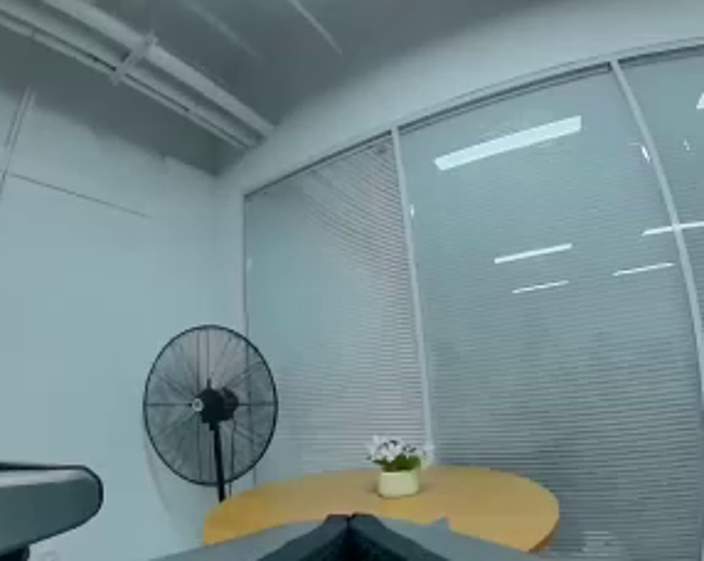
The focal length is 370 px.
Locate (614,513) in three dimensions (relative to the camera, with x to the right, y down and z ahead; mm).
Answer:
(984, 831, 1039)

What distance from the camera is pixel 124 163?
191.4 cm

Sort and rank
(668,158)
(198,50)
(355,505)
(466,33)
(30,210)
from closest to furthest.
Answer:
(355,505)
(668,158)
(30,210)
(466,33)
(198,50)

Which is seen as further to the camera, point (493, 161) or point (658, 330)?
point (493, 161)

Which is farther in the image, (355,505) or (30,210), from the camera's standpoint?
(30,210)

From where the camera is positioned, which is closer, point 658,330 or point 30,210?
point 658,330

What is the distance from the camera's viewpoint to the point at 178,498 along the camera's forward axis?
5.307 feet

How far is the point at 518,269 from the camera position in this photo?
1440 mm

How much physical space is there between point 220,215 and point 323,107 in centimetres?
95.4

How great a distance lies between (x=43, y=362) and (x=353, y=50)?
2342 mm

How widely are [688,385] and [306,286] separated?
174.7 centimetres

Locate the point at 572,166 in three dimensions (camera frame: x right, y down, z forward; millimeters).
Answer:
(903, -494, 1404)

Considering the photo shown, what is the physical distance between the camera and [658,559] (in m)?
0.900

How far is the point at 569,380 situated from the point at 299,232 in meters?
1.511

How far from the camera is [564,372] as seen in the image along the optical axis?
4.143ft

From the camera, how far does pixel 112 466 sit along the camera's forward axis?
1.423 m

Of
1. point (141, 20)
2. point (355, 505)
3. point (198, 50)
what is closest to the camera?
point (355, 505)

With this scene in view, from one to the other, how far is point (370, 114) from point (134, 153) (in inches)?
53.91

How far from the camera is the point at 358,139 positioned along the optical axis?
196.0cm

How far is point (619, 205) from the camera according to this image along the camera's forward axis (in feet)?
4.207

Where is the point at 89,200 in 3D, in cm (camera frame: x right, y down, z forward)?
(-134.4, -44.7, 169.8)

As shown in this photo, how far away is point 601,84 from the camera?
54.89 inches

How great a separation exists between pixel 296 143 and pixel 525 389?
182.1 cm
